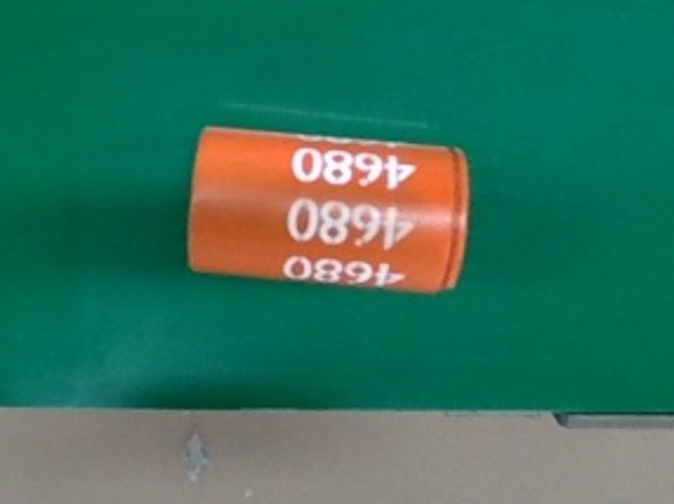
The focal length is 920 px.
| the point at (x=413, y=166) z-depth | 27.1 cm |
| the point at (x=406, y=60) z-depth | 29.1 cm |
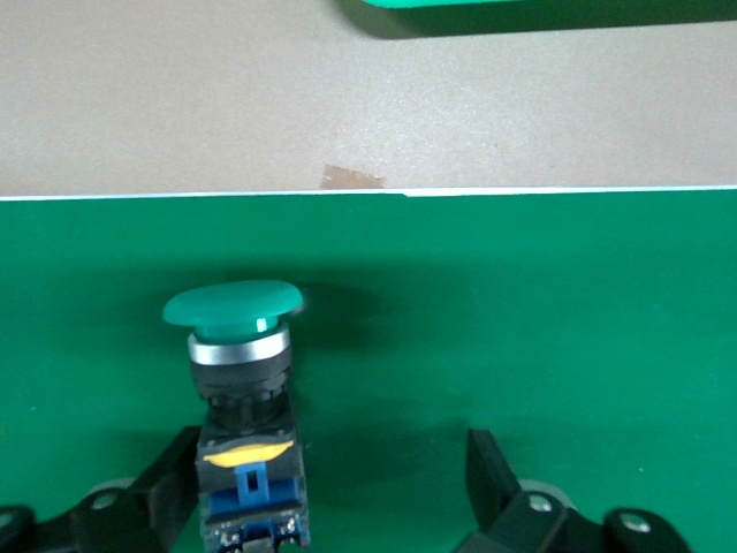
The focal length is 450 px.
| the point at (x=496, y=270) z-depth | 14.4 cm |
| the point at (x=290, y=136) z-depth | 20.8 cm |
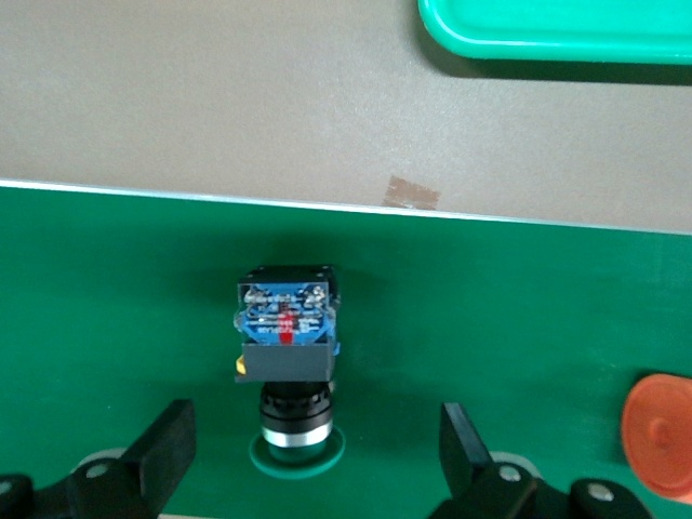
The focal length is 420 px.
| the point at (x=598, y=107) z-depth | 22.6 cm |
| the point at (x=195, y=137) z-depth | 23.6 cm |
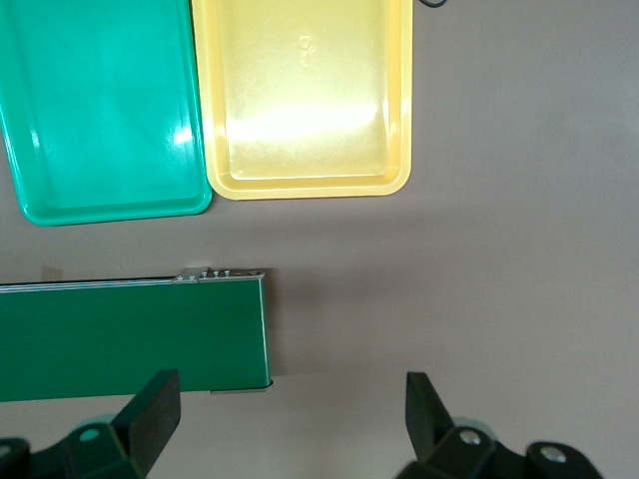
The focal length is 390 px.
| the point at (x=6, y=301) z-depth | 47.7 cm |
| the point at (x=241, y=206) z-depth | 53.5 cm |
